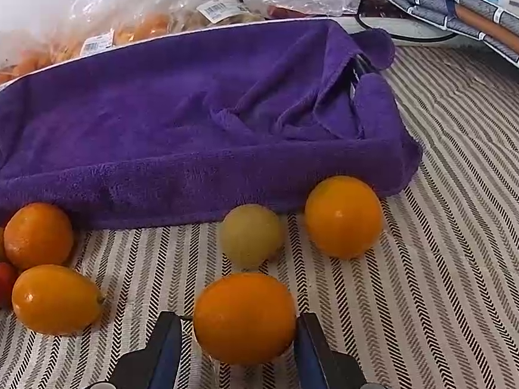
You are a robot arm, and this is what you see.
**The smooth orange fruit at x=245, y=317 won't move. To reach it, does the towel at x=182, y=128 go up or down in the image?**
down

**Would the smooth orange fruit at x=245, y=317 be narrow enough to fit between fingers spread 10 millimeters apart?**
no

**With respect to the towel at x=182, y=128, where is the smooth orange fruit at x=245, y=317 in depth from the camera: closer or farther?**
closer

